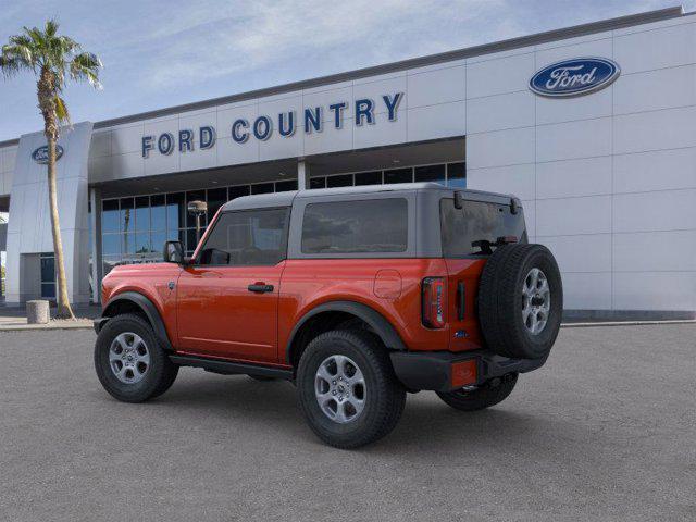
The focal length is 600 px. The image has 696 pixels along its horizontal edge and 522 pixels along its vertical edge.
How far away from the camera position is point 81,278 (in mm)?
23984

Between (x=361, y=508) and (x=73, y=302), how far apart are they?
76.8 feet

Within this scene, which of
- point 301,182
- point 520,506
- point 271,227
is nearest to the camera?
point 520,506

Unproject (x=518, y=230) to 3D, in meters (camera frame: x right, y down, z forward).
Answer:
(1.54, -0.28, 5.41)

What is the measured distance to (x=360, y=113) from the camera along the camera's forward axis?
1939 cm

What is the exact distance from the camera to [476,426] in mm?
5129

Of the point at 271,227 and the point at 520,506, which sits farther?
the point at 271,227

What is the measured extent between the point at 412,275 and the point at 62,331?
41.6ft

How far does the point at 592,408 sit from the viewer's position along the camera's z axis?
5773 mm

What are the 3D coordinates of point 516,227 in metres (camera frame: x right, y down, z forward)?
(1.51, -0.30, 5.38)

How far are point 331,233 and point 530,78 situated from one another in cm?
1430

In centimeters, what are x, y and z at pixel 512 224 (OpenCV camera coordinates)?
(147, -32, 533)

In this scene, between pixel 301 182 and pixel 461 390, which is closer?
pixel 461 390

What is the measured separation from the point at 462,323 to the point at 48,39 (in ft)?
62.0

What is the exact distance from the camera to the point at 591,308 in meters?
16.7

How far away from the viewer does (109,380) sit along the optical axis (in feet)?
20.1

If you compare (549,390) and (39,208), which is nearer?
(549,390)

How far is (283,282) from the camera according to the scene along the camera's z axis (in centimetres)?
490

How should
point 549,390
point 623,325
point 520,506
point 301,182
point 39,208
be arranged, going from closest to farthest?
1. point 520,506
2. point 549,390
3. point 623,325
4. point 301,182
5. point 39,208

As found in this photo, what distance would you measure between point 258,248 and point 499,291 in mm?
2121

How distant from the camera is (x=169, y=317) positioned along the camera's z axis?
18.8 ft

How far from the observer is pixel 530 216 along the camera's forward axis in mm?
17203

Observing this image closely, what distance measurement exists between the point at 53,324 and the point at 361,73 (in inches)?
467
